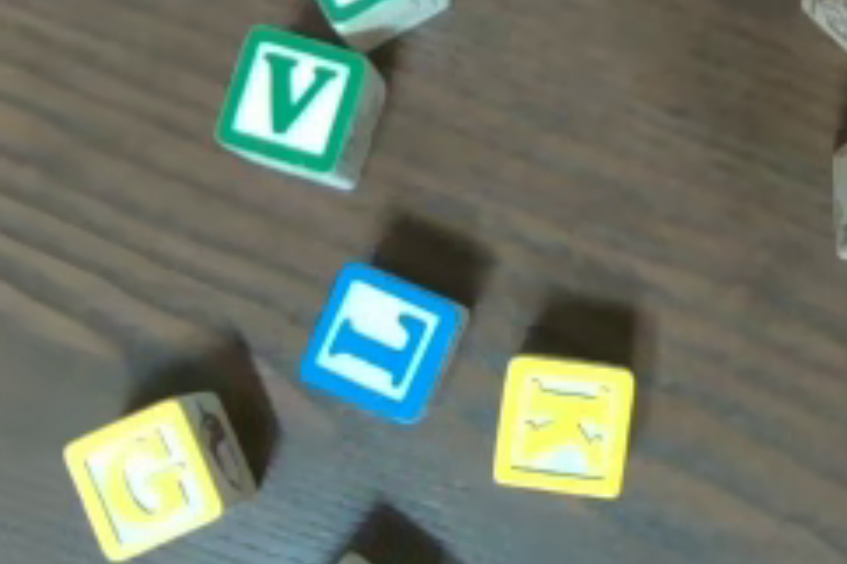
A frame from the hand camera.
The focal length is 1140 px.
Question: Do you think the blue block near [383, 341] is narrow enough for the gripper fingers if they open to 2 centimetres? Write 1 for yes and 0 for no.
Answer: 0

Question: Answer right or left: where is the blue block near [383, 341] relative to the yellow block near [572, 397] in the photo?
Answer: left

Question: Based on the image, is the yellow block near [572, 397] more than 1 centimetre across? Write 1 for yes and 0 for no.
Answer: 1

